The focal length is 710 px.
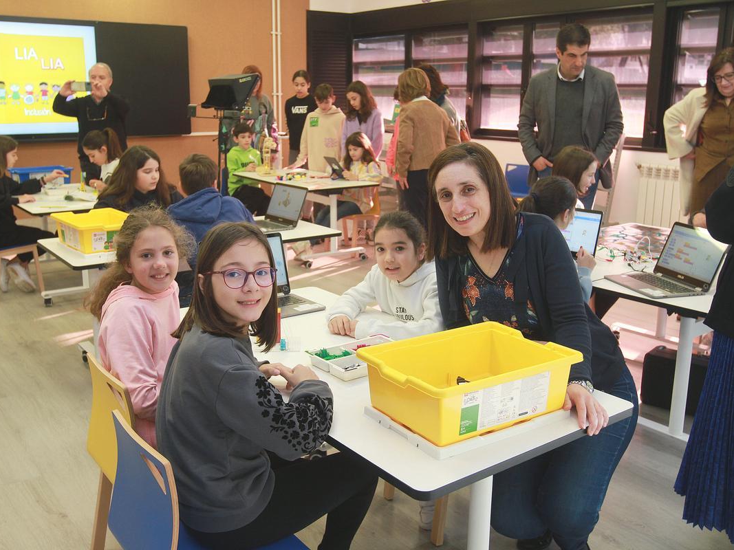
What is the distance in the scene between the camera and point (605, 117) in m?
4.57

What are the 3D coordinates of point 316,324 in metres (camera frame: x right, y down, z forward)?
(-0.18, 0.18, 2.54)

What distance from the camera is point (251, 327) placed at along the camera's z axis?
1858 mm

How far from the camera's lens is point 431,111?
216 inches

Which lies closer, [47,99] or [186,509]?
[186,509]

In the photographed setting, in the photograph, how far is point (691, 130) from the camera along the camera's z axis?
450 centimetres

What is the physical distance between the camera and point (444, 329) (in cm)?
225

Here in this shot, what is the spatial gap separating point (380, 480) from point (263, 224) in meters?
2.42

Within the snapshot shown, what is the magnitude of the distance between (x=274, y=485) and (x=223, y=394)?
0.35 metres

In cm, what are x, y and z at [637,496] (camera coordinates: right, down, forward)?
(100, 82, 264)

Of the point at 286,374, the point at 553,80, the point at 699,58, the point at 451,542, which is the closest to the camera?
the point at 286,374

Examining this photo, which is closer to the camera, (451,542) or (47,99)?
(451,542)

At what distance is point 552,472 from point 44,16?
25.9 feet

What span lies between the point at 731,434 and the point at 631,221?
5.61 metres

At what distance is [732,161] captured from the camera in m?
4.37

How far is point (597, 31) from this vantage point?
7631mm

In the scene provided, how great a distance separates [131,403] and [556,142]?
11.9ft

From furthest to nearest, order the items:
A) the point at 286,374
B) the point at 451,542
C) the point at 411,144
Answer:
the point at 411,144
the point at 451,542
the point at 286,374

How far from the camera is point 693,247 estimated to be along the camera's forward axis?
315 cm

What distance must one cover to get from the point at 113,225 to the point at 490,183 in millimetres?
2552

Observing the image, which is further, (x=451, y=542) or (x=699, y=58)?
(x=699, y=58)

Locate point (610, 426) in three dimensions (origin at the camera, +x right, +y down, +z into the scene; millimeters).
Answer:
(669, 417, 1967)

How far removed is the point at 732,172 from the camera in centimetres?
188
